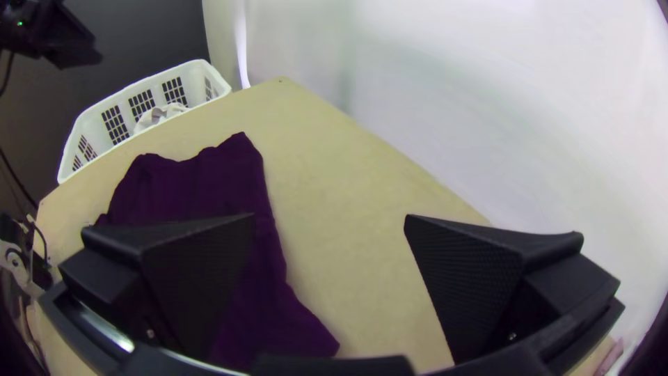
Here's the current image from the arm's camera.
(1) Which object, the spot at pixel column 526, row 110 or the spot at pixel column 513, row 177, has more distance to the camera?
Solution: spot at pixel column 513, row 177
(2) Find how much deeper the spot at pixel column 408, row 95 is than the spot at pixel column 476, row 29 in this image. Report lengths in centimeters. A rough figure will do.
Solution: 15
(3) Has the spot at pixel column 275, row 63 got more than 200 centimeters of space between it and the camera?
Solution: nope
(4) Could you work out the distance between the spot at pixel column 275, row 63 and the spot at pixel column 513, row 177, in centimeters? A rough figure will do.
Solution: 71
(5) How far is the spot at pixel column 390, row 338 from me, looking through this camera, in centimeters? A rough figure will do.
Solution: 18
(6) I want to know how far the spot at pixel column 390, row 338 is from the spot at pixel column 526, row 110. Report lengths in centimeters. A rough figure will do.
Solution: 33
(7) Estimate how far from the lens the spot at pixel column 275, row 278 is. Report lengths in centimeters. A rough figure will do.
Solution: 22
